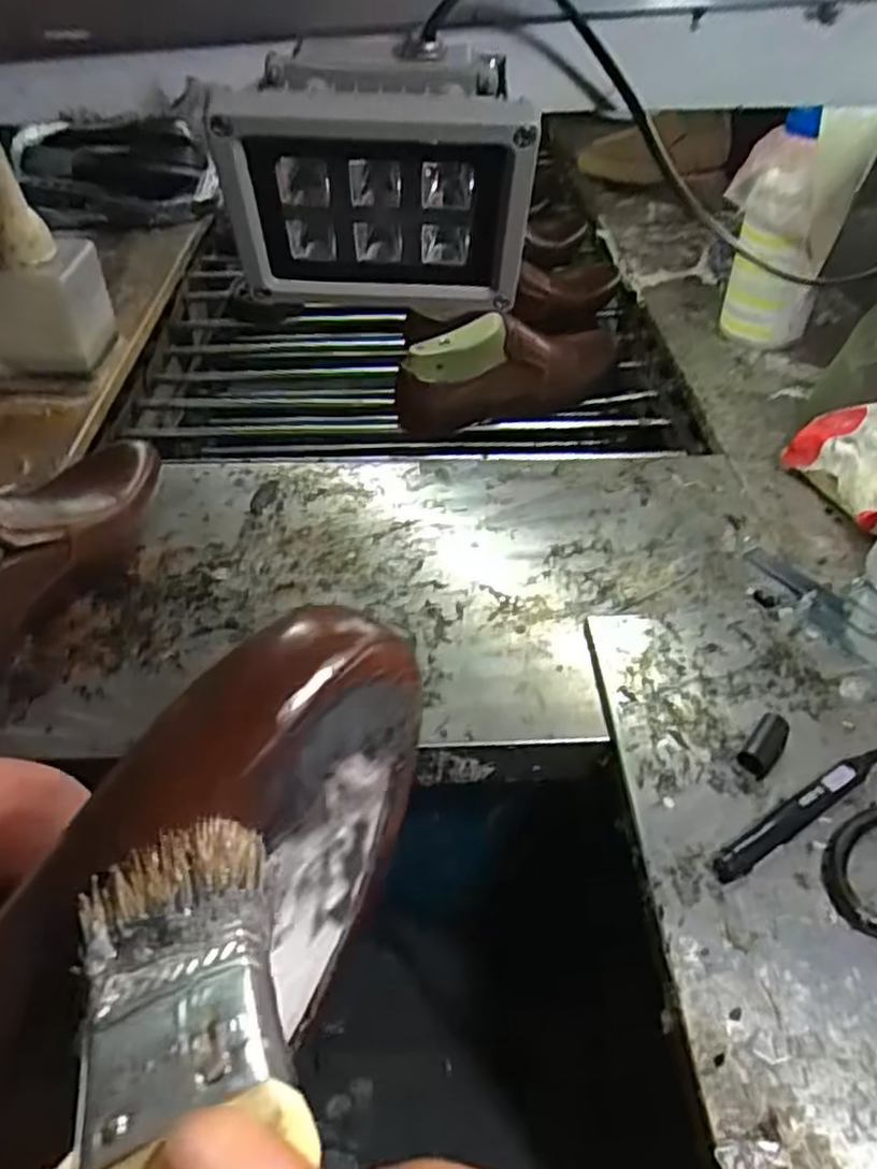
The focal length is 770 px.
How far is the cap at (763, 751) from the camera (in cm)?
43.7
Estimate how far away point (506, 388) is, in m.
0.770
